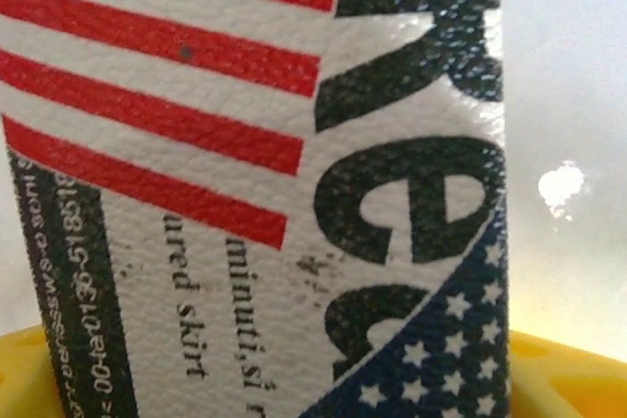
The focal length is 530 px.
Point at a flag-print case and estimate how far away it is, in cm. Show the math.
Location: (255, 85)
Edges: (7, 143), (504, 134)
Apparent size = √((504 - 7)² + (143 - 134)²) = 497 px
Real size ≈ 5.5 cm
Distance = focal length × real size / apparent size = 530 × 5.5 / 497 = 5.9 cm
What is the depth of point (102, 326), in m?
0.06
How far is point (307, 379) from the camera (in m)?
0.06
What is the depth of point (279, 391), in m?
0.06
